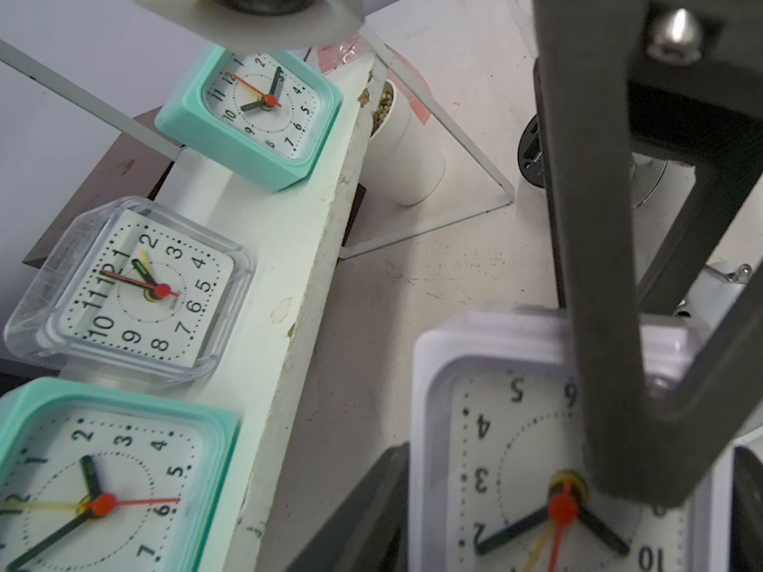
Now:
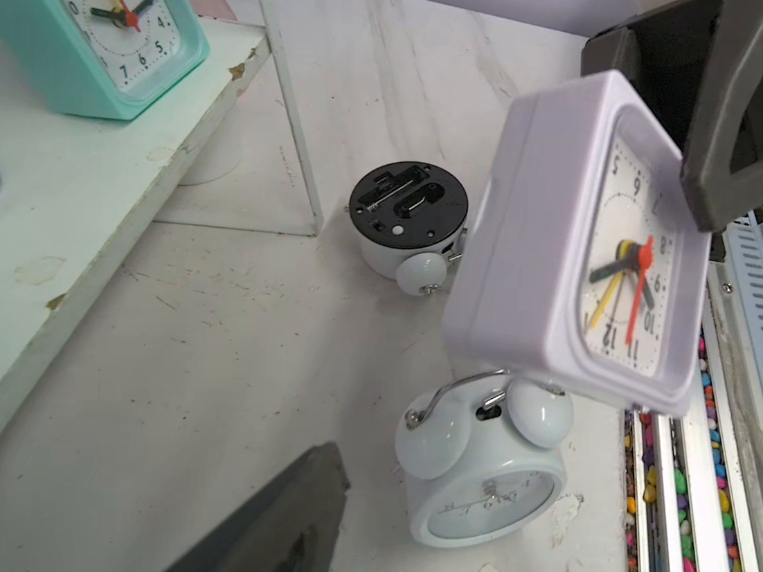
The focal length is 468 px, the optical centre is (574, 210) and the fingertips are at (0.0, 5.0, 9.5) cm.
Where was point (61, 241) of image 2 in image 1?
[288, 285]
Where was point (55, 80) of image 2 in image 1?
[254, 171]
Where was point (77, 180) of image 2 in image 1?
[290, 236]
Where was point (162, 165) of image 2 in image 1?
[330, 201]
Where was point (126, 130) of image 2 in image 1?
[309, 185]
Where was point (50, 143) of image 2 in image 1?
[274, 216]
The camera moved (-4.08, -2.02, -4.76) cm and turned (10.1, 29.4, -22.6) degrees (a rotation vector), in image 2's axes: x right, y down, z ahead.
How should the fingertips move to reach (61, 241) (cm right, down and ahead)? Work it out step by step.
Same point in image 1: (288, 285)
Lens distortion: small
Corrected for the turn = (288, 285) rotated by (-10.1, -29.4, 22.6) degrees = (-324, 177)
Shift in x = -324 − 61 = -385 px
Pixels from centre = -324 − 574 = -898 px
Depth = (focal length × move right − pixels from centre × move ahead) ÷ shift = (468 × (-4.08) − (-898) × (-4.76)) ÷ (-385) = (-1909.44 − 4274.48) ÷ (-385) = -6183.92 ÷ (-385) = 16.1 cm
Right of the camera = (x − centre x) × depth ÷ focal length = (61 − 574) × 16.1 ÷ 468 = -17.6 cm
Down from the camera = (y − centre y) × depth ÷ focal length = (241 − 210) × 16.1 ÷ 468 = 1.1 cm
Offset = (right, down, depth) − fingertips = (-17.6, 1.1, 16.1) − (0.0, 5.0, 9.5) = (-17.6, -3.9, 6.6) cm
Between the fingers? no
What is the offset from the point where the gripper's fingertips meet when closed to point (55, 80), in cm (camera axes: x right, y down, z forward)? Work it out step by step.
Same point in image 1: (254, 171)
Lens distortion: small
Corrected for the turn = (254, 171) rotated by (-10.1, -29.4, 22.6) degrees = (-259, -25)
Shift in x = -259 − 55 = -314 px
Pixels from centre = -259 − 574 = -833 px
Depth = (focal length × move right − pixels from centre × move ahead) ÷ shift = (468 × (-4.08) − (-833) × (-4.76)) ÷ (-314) = (-1909.44 − 3965.08) ÷ (-314) = -5874.52 ÷ (-314) = 18.7 cm
Right of the camera ≈ -20.9 cm
Down from the camera ≈ -4.9 cm
Offset = (right, down, depth) − fingertips = (-20.9, -4.9, 18.7) − (0.0, 5.0, 9.5) = (-20.9, -9.9, 9.2) cm
Between the fingers? no
